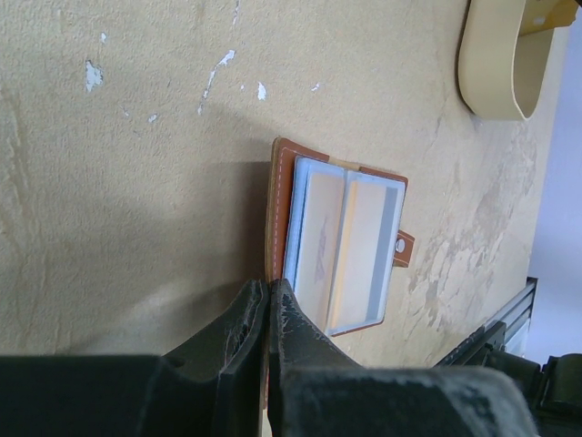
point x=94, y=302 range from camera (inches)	5.2
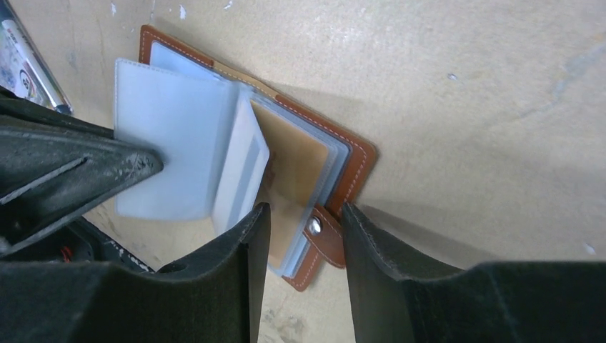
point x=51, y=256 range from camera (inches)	14.3
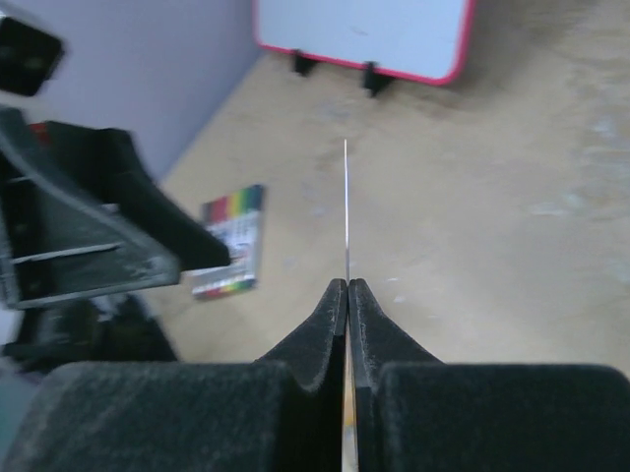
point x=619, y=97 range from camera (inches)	13.8
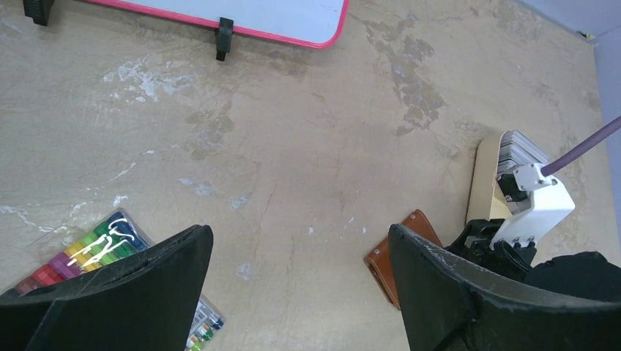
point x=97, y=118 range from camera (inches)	11.1
